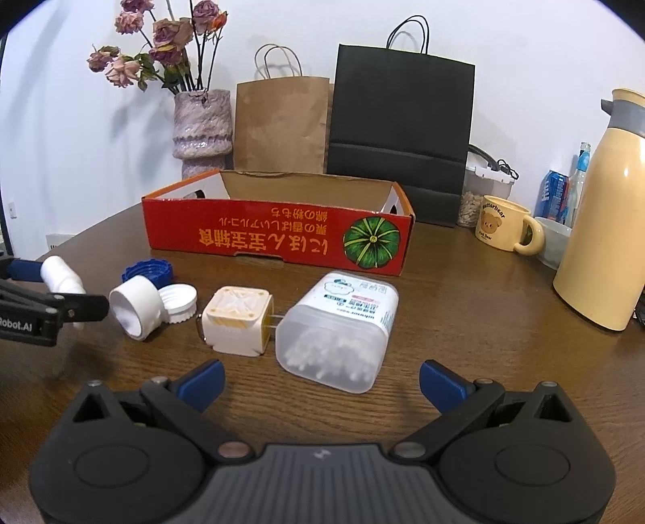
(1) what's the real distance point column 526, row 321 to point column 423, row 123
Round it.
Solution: Point column 526, row 321 and point column 423, row 123 are 38 cm apart.
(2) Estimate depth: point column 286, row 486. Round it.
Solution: The range from the camera to point column 286, row 486 is 5 cm.
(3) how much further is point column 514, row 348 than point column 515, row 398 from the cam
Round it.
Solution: The camera's distance to point column 514, row 348 is greater than its distance to point column 515, row 398 by 15 cm.
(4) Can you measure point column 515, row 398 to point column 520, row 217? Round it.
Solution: In the real scene, point column 515, row 398 and point column 520, row 217 are separated by 46 cm, point to point.
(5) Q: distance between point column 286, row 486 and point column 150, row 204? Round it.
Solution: Taking depth into account, point column 286, row 486 and point column 150, row 204 are 37 cm apart.
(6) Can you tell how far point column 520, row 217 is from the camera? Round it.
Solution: The distance between the camera and point column 520, row 217 comes out to 41 cm.
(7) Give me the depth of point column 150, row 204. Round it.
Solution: The photo places point column 150, row 204 at a depth of 32 cm.
